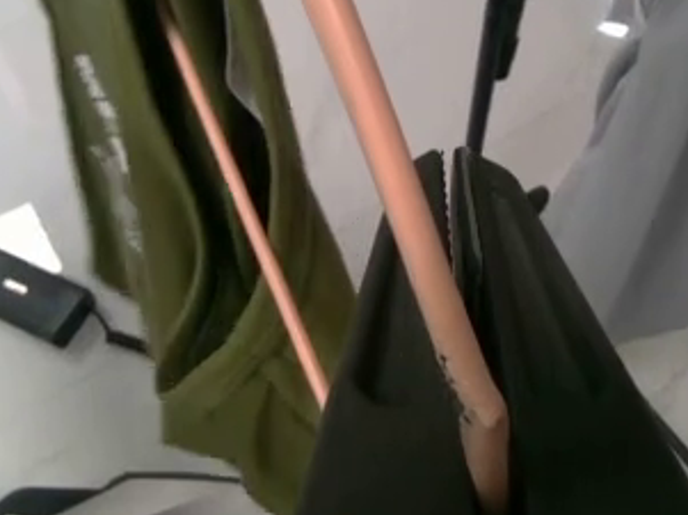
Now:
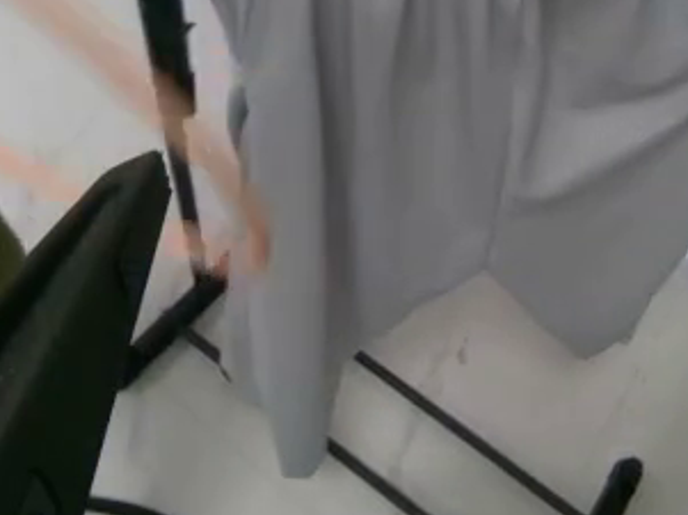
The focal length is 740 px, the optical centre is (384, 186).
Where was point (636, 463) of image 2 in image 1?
out of view
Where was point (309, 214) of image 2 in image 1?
[651, 191]
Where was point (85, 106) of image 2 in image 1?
[377, 54]
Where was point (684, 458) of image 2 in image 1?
out of view
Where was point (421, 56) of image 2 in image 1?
out of view
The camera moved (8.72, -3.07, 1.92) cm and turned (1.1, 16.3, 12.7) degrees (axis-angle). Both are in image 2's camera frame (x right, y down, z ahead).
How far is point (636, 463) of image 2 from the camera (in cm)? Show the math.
In image 1: out of view, so can't triangulate
Depth by eye: about 115.6 cm
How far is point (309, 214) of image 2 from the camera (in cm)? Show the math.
In image 1: (651, 191)
Lens distortion: small
Without the rotation = (651, 191) rotated by (-1.1, -16.3, -12.7) degrees = (428, 172)
Parallax in x = 428 - 309 = 119 px
Pixels from centre = 428 - 384 = 44 px
Depth = (focal length * move right - pixels from centre * move ahead) / parallax = (740 * 8.72 - 44 * 1.92) / 119 = (6452.8 - 84.48) / 119 = 6368.32 / 119 = 53.5 cm
